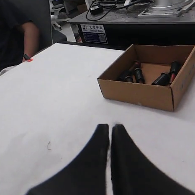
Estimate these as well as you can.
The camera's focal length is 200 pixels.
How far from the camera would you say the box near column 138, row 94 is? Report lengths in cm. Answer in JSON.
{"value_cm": 36.3}

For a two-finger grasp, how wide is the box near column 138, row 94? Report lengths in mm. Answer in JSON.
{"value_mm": 183}

